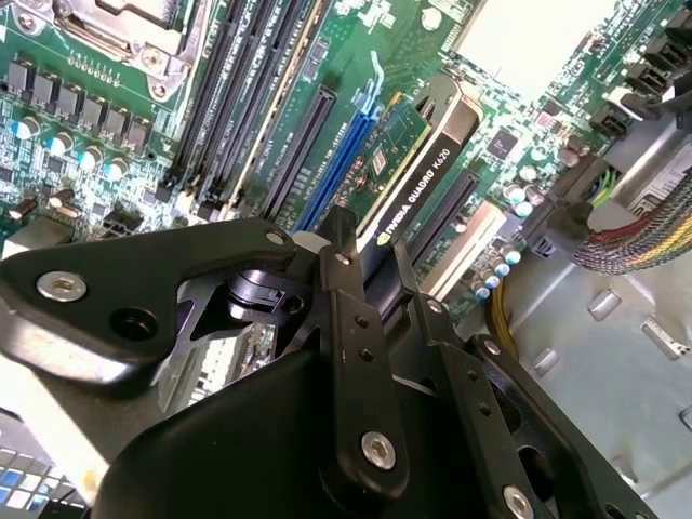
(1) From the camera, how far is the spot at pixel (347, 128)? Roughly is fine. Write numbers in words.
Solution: Twenty centimetres.
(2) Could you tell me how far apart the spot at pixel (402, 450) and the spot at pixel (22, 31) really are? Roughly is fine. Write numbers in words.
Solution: Twenty-two centimetres.
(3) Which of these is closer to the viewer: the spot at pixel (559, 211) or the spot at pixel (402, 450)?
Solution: The spot at pixel (402, 450).
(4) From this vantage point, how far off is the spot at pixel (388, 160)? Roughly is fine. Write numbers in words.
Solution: Fourteen centimetres.
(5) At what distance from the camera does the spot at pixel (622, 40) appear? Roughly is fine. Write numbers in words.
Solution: Nineteen centimetres.
